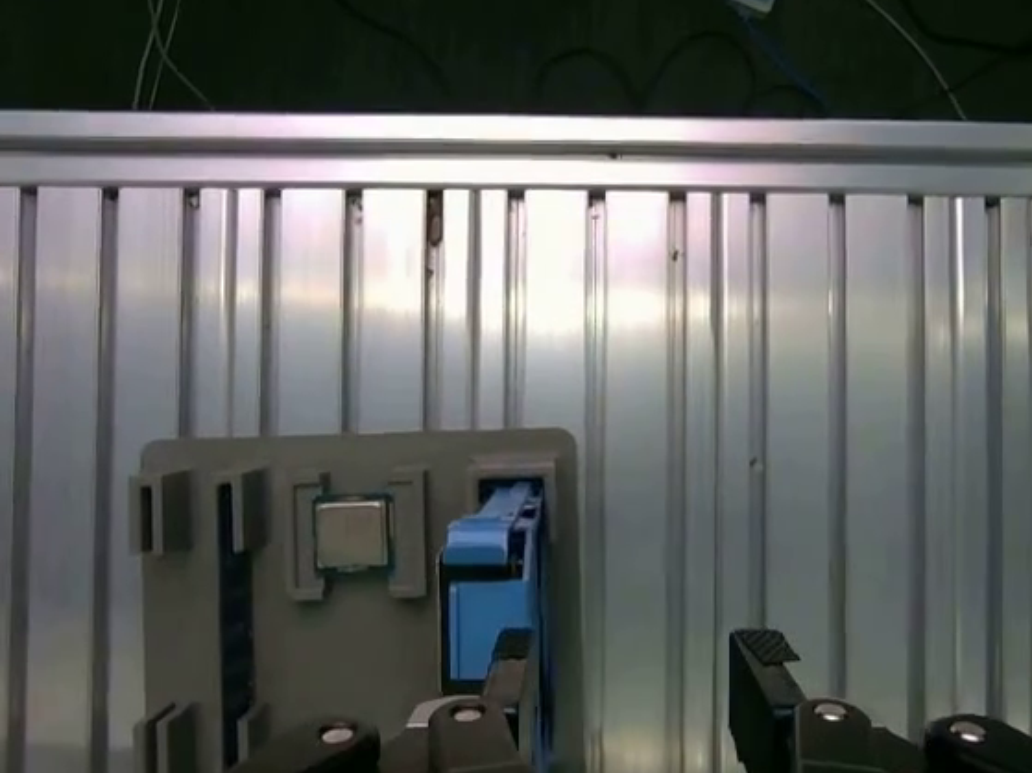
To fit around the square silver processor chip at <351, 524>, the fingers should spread 3 cm.
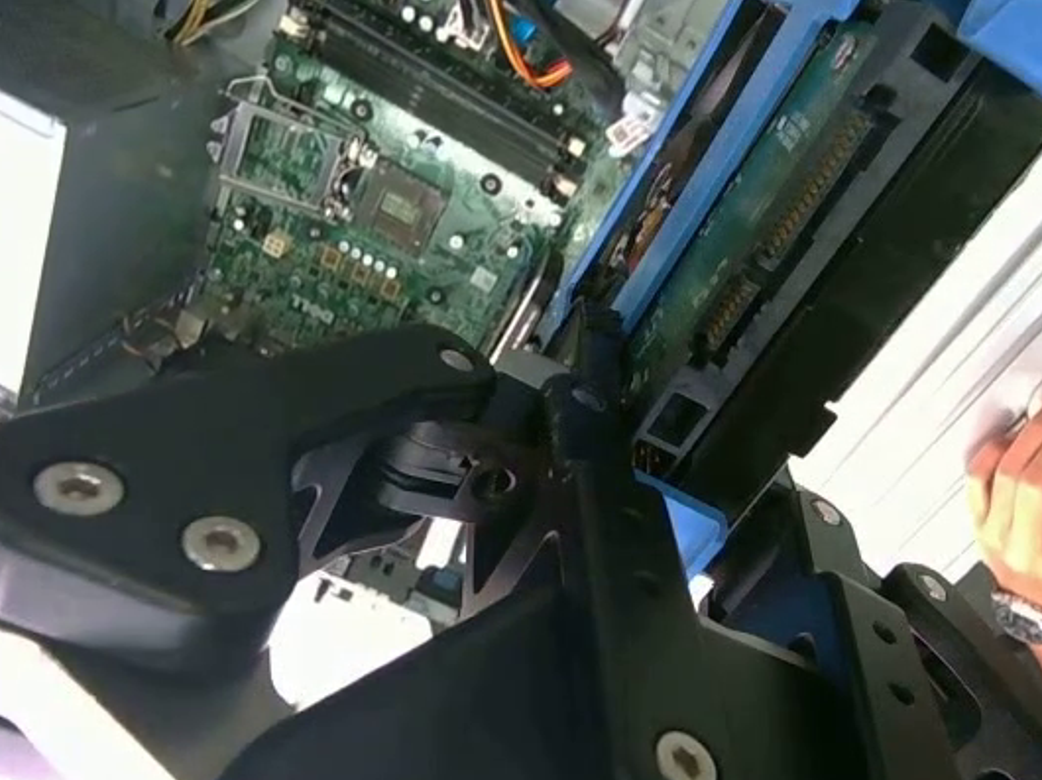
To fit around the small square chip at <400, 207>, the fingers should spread 4 cm.
